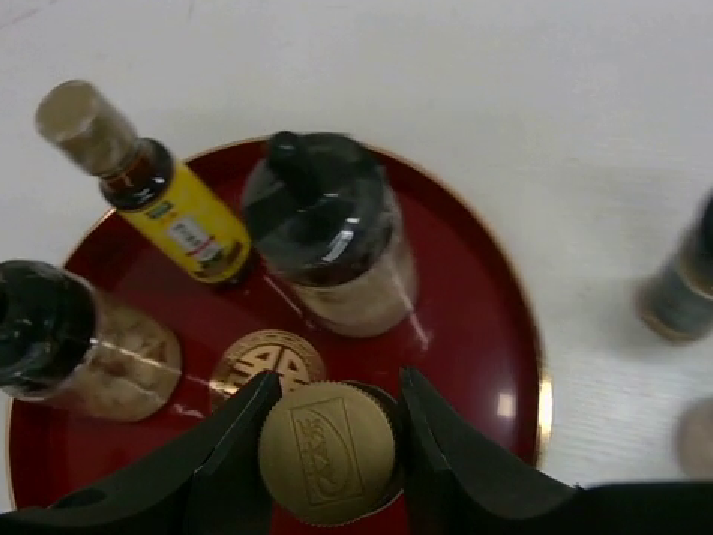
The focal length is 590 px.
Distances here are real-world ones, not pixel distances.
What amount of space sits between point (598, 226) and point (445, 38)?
0.535 feet

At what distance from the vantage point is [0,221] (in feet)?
1.383

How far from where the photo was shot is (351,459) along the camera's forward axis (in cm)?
11.2

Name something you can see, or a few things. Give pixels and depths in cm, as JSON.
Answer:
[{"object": "yellow-labelled bottle", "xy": [170, 206], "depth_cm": 27.7}, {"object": "red tray", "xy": [484, 295], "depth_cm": 32.5}, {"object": "gold-capped bottle", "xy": [324, 454], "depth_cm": 11.2}, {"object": "black-stoppered jar", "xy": [44, 337], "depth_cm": 24.8}, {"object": "bench", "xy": [628, 63], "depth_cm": 36.3}, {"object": "wide black-capped jar", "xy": [327, 236], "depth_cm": 23.4}]

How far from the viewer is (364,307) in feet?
0.934

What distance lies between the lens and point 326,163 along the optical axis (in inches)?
9.61

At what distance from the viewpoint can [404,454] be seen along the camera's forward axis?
0.395 ft

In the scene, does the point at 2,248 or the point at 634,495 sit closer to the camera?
the point at 634,495

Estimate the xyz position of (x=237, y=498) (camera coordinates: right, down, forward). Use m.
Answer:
(-0.020, 0.038, 0.096)

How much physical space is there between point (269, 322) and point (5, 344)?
0.462ft

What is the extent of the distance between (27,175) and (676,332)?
434 millimetres

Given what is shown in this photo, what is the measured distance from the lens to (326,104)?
398 mm

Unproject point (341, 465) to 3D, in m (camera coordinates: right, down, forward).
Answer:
(-0.003, 0.038, 0.112)

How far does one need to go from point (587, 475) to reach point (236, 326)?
209mm

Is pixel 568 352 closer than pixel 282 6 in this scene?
Yes

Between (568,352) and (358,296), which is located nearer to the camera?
(358,296)

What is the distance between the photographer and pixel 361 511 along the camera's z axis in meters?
0.109

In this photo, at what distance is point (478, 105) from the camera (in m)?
0.374
